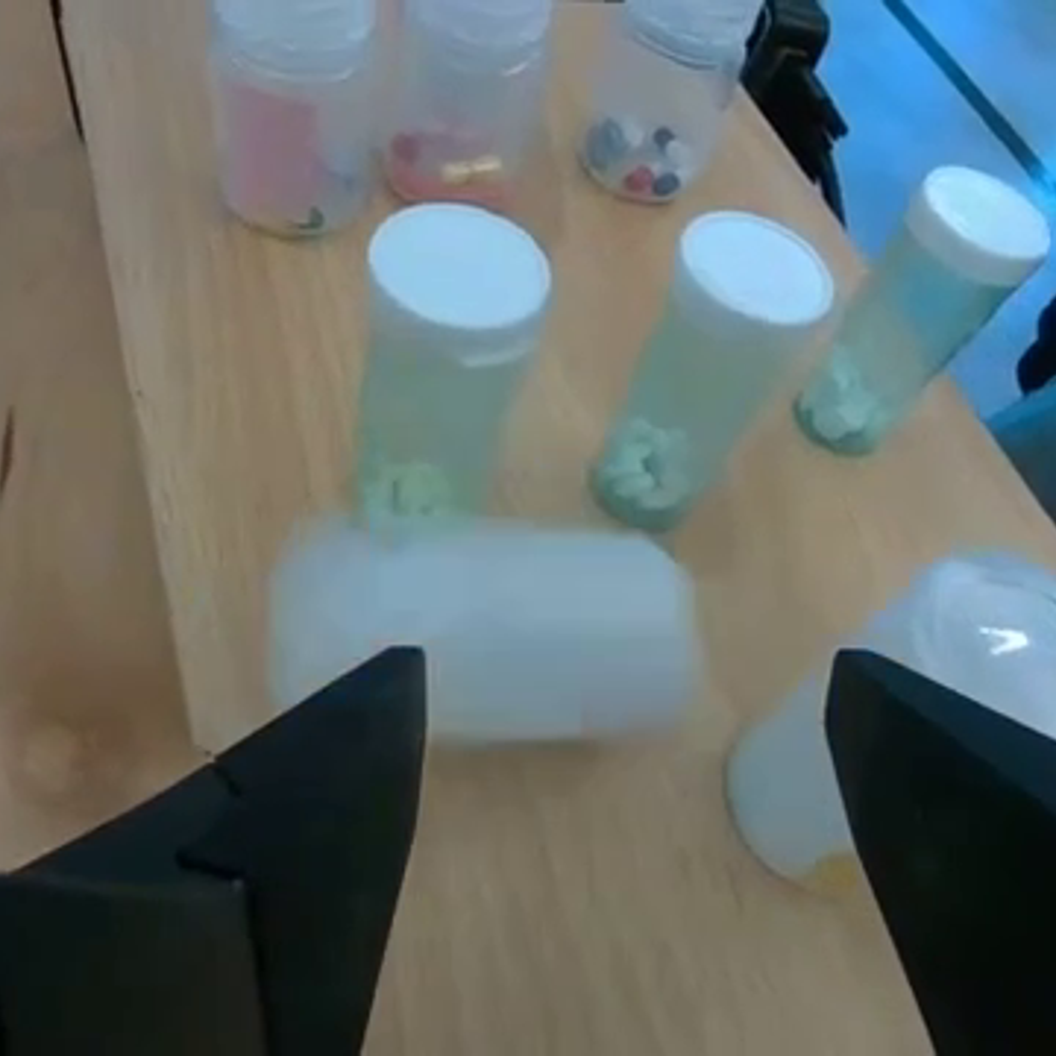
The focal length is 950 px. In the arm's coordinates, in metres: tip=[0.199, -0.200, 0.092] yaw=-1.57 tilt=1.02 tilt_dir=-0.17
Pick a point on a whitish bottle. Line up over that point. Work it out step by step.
Whitish bottle: pixel (485, 635)
Where the gripper would land: (506, 868)
Offset right in the picture: about -0.011 m
Offset up in the picture: about 0.025 m
Picture right, in the arm's axes = (cos(yaw), sin(yaw)) = (cos(-1.57), sin(-1.57)) = (0.001, -1.000)
Picture up, in the arm's axes = (-sin(yaw), cos(yaw)) = (1.000, 0.001)
Move = offset right * picture right + offset up * picture up = -0.011 * (0.001, -1.000) + 0.025 * (1.000, 0.001) = (0.025, 0.011) m
Goal = tip + move = (0.199, -0.200) + (0.025, 0.011) = (0.224, -0.189) m
Distance to move = sqrt(0.025^2 + 0.011^2) = 0.027 m
Lined up before moving (within 0.02 m)? 0.027 >= 0.02, so no
